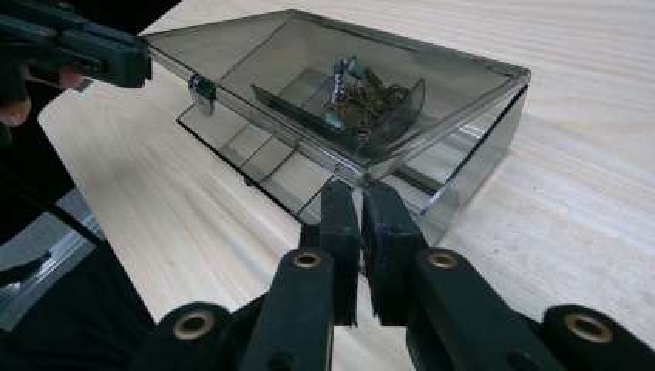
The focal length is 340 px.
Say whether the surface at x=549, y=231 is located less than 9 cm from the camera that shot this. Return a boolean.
False
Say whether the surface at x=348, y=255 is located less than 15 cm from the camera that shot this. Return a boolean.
True
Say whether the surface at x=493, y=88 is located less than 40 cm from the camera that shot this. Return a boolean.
True
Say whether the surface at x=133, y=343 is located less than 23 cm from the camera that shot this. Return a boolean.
False
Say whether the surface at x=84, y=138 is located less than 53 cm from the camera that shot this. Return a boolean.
True
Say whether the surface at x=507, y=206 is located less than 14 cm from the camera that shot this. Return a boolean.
False
